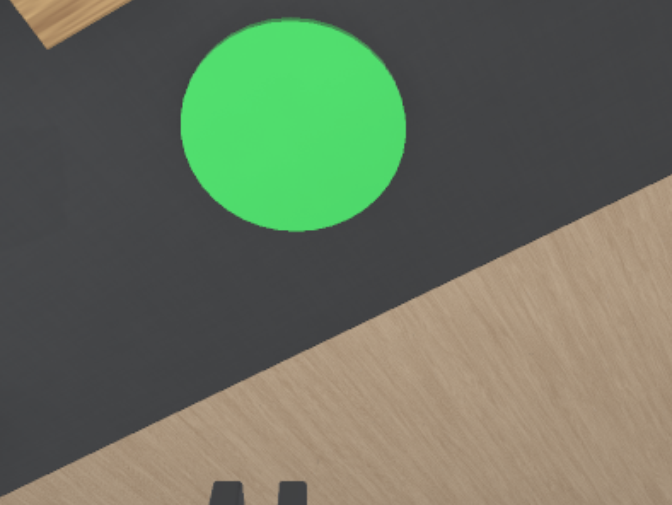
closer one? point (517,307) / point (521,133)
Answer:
point (521,133)
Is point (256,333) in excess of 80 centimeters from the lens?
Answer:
no
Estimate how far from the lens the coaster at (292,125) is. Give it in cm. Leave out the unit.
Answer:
28.2
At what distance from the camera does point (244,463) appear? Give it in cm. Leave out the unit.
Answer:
173.0
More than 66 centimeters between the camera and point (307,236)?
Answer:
no
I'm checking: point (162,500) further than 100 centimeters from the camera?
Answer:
yes
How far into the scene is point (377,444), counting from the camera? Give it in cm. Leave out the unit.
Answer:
170.1
